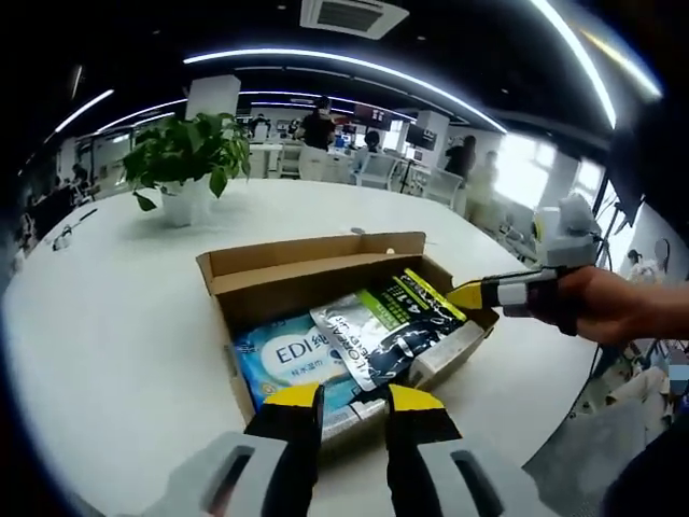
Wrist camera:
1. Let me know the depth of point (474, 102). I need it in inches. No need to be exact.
115 in or so.
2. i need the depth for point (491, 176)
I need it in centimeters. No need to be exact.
379 cm or so.
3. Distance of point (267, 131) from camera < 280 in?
yep
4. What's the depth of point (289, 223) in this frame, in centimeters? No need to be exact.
Around 55 cm.
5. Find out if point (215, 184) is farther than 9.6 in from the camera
yep
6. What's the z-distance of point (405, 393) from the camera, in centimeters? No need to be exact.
Point (405, 393) sits about 10 cm away.
